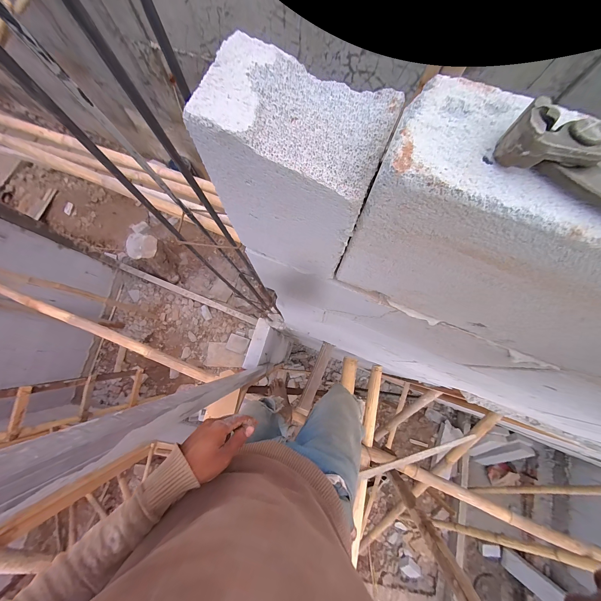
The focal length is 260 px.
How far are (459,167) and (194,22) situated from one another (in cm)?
238.6

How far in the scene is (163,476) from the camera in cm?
35.1

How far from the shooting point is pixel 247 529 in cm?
29.1

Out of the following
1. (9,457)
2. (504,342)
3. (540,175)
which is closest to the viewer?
(540,175)

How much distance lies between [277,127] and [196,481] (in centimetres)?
43.6

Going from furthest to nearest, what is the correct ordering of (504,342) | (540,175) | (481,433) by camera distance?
(481,433)
(504,342)
(540,175)

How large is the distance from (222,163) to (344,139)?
88 millimetres

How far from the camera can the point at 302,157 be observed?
6.31 inches

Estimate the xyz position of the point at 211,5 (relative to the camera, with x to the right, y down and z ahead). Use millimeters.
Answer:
(-530, -1755, 1525)

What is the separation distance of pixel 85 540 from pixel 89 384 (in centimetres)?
236.7

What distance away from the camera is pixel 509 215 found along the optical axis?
0.130 meters

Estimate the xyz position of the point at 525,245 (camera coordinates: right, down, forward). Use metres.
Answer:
(0.125, -0.031, 0.143)

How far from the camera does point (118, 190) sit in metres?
1.303

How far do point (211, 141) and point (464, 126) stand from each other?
0.148 meters

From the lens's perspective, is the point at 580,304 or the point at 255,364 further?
the point at 255,364

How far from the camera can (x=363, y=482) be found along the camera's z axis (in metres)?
1.144

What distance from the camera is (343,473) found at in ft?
1.748

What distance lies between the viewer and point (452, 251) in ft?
0.577

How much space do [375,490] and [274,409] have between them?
189.4 centimetres

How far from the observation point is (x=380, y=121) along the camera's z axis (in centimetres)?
15.8

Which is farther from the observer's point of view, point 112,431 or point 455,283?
point 112,431

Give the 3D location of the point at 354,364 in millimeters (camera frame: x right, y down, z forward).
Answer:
(265, 311, 1249)

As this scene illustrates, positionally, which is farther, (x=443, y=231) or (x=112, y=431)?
(x=112, y=431)
